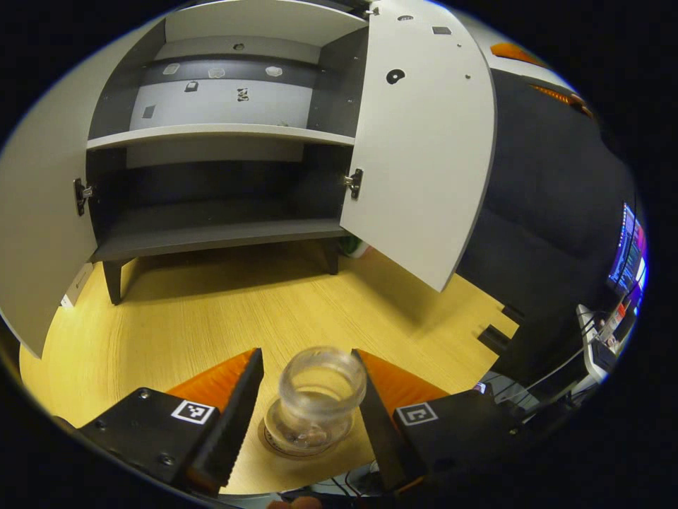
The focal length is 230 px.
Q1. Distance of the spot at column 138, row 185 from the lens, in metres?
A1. approximately 0.348 m

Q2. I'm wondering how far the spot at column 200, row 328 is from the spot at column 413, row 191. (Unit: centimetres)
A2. approximately 38.1 cm

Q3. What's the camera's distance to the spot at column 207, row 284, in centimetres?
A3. approximately 36.6 cm

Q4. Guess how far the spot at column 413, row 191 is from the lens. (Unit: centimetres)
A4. approximately 28.6 cm

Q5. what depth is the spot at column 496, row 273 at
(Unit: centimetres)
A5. approximately 84.9 cm

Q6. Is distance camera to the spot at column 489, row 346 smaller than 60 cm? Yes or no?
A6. yes

